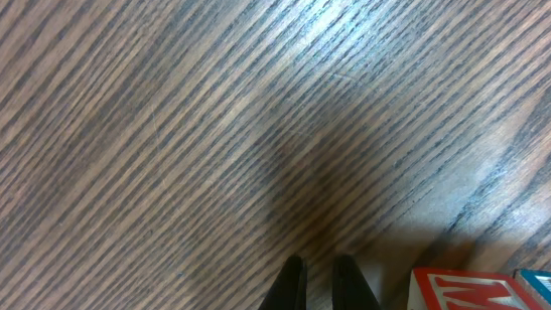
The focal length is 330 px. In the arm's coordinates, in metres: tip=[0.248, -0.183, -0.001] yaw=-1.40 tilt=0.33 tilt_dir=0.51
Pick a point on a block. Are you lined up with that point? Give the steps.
Block: pixel (465, 303)
Spot straight below the gripper: (315, 259)
Error right in the image ≈ 0.040 m
Error up in the image ≈ -0.001 m
Image right, in the arm's axes = (cos(yaw), sin(yaw)) = (cos(-1.40), sin(-1.40)) = (0.170, -0.985)
Image up, in the arm's axes = (-sin(yaw), cos(yaw)) = (0.985, 0.170)
Move = error right * image right + error up * image up = 0.040 * (0.170, -0.985) + (-0.001) * (0.985, 0.170) = (0.006, -0.040) m
Goal = tip + move = (0.248, -0.183) + (0.006, -0.040) = (0.254, -0.223) m
Distance to move = sqrt(0.006^2 + (-0.040)^2) = 0.040 m
Lined up (within 0.02 m)? 0.040 >= 0.02, so no
